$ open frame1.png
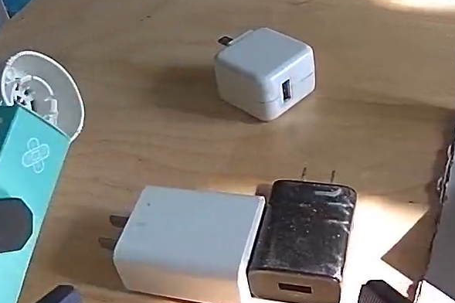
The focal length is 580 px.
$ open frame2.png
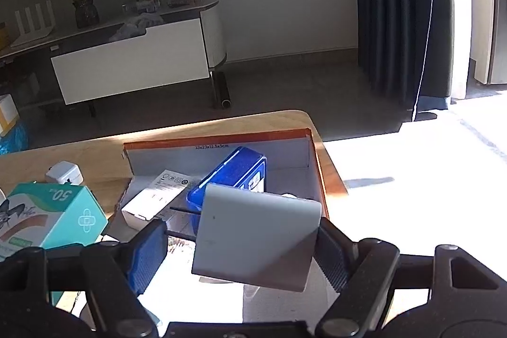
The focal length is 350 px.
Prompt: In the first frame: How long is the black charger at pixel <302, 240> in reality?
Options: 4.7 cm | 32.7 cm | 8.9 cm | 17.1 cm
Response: 4.7 cm

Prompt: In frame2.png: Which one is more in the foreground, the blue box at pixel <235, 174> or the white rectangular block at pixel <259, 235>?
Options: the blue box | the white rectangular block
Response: the white rectangular block

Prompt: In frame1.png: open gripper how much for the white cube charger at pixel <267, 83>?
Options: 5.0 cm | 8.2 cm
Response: 5.0 cm

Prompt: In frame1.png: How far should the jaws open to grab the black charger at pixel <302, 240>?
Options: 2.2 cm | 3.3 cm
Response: 3.3 cm

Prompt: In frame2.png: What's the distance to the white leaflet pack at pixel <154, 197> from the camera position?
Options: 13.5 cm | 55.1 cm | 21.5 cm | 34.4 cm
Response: 34.4 cm

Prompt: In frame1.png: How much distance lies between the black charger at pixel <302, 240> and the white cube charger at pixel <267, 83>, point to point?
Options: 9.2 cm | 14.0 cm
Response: 9.2 cm

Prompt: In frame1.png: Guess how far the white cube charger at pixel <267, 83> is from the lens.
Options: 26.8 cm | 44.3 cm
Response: 26.8 cm

